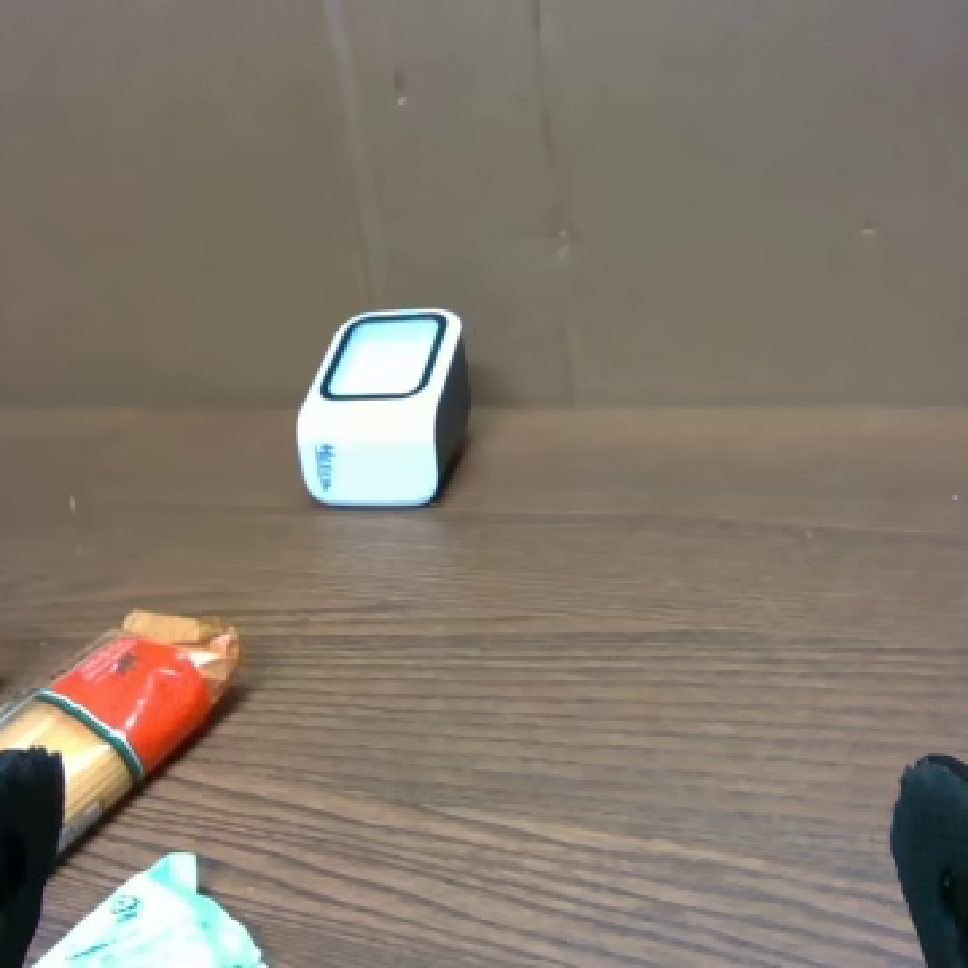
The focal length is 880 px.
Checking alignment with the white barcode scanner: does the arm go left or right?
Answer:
left
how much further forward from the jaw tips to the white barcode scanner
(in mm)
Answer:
415
